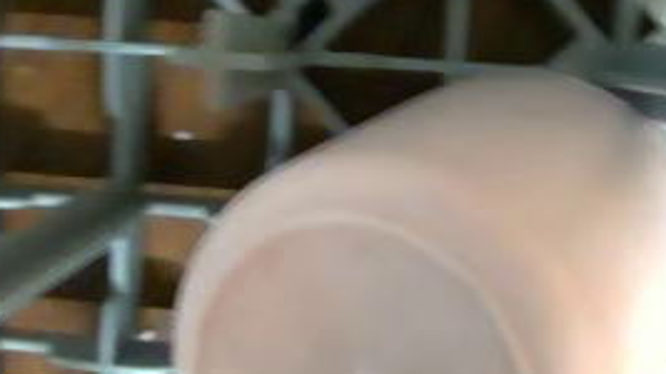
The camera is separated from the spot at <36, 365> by 217 mm.
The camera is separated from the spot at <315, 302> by 97 mm.
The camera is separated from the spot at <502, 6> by 184 mm.
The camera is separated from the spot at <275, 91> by 186 mm.
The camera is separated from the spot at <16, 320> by 212 mm.
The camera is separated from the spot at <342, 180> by 98 mm.
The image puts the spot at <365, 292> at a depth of 96 mm.
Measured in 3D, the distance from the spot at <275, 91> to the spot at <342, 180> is 92 mm.
